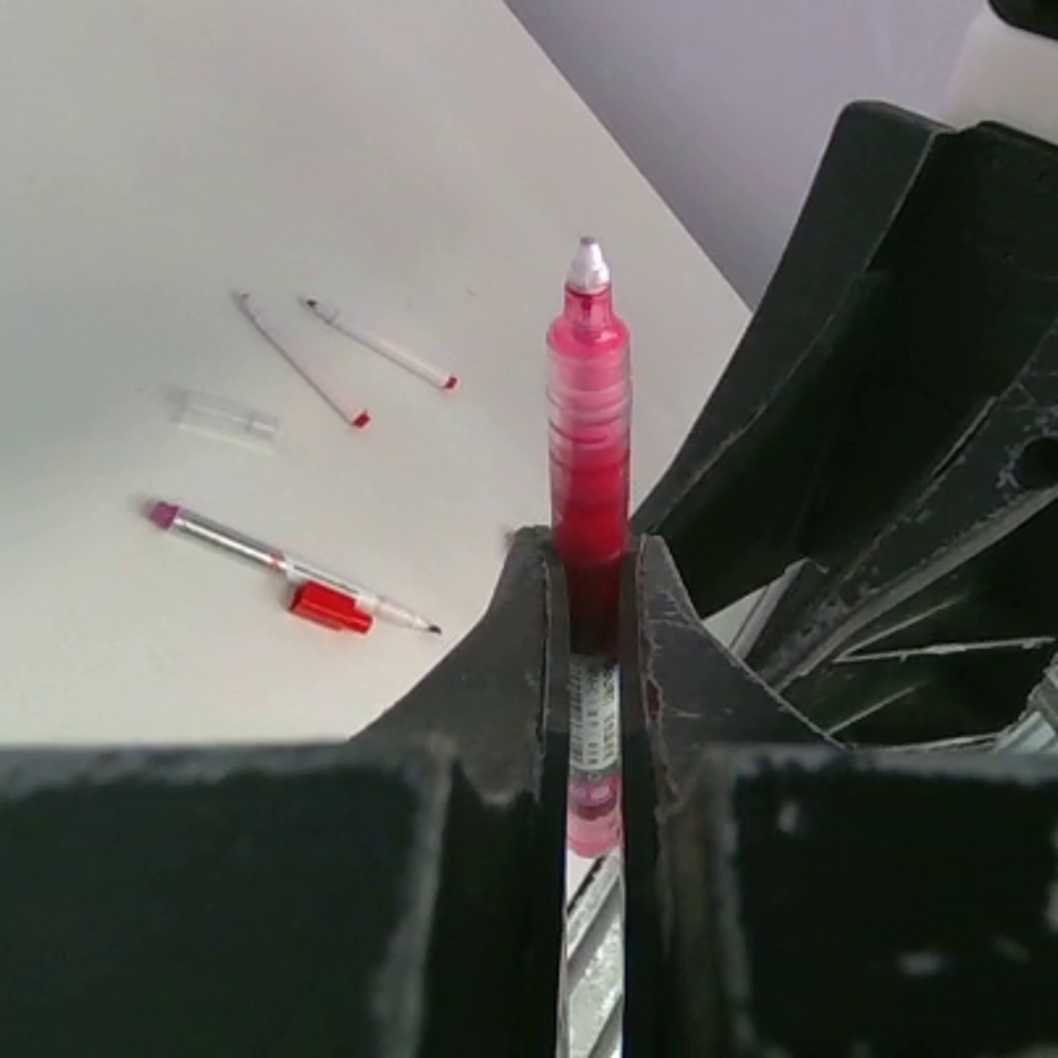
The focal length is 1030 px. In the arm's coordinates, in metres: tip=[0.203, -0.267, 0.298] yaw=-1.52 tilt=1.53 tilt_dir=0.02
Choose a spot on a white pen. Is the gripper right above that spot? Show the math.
White pen: pixel (384, 347)
Going straight down, the gripper lands at: (63, 904)
Offset right in the image ≈ 0.075 m
Offset up in the image ≈ 0.277 m
Image right, in the arm's axes = (cos(yaw), sin(yaw)) = (cos(-1.52), sin(-1.52)) = (0.051, -0.999)
Image up, in the arm's axes = (-sin(yaw), cos(yaw)) = (0.999, 0.051)
Move = offset right × image right + offset up × image up = 0.075 × (0.051, -0.999) + 0.277 × (0.999, 0.051) = (0.281, -0.061) m
New position = tip + move = (0.203, -0.267) + (0.281, -0.061) = (0.484, -0.328) m
Length of the move = √(0.281² + (-0.061)²) = 0.288 m
Lined up (within 0.02 m)? 0.288 ≥ 0.02, so no
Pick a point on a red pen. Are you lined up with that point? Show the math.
Red pen: pixel (589, 387)
Going straight down, the gripper lands at: (63, 904)
Offset right in the image ≈ -0.027 m (measured parallel to the ground, though from here the point appears right of the landing spot)
Offset up in the image ≈ -0.004 m
Image right, in the arm's axes = (cos(yaw), sin(yaw)) = (cos(-1.52), sin(-1.52)) = (0.051, -0.999)
Image up, in the arm's axes = (-sin(yaw), cos(yaw)) = (0.999, 0.051)
Move = offset right × image right + offset up × image up = -0.027 × (0.051, -0.999) + (-0.004) × (0.999, 0.051) = (-0.005, 0.027) m
New position = tip + move = (0.203, -0.267) + (-0.005, 0.027) = (0.198, -0.240) m
Length of the move = √((-0.005)² + 0.027²) = 0.027 m
Lined up (within 0.02 m)? 0.027 ≥ 0.02, so no
